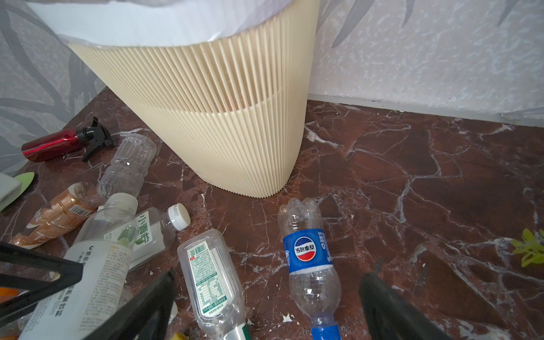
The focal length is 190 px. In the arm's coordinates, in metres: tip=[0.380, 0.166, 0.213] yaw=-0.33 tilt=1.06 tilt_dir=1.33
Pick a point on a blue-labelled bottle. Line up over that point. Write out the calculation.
Blue-labelled bottle: at (309, 252)
Going straight down, the gripper lands at: (286, 298)
Offset right in the picture ≈ 0.034 m
Offset up in the picture ≈ 0.041 m
Picture right, in the arm's axes = (cos(yaw), sin(yaw)) = (cos(-0.33), sin(-0.33)) = (0.946, -0.324)
Picture up, in the arm's axes = (-sin(yaw), cos(yaw)) = (0.324, 0.946)
Move = offset right · picture right + offset up · picture up = 0.034 · (0.946, -0.324) + 0.041 · (0.324, 0.946) = (0.045, 0.028) m
Target = tip + move = (0.380, 0.166) + (0.045, 0.028) = (0.425, 0.194) m
Distance to move = √(0.045² + 0.028²) = 0.053 m
Lined up already (within 0.02 m)? 0.053 ≥ 0.02, so no
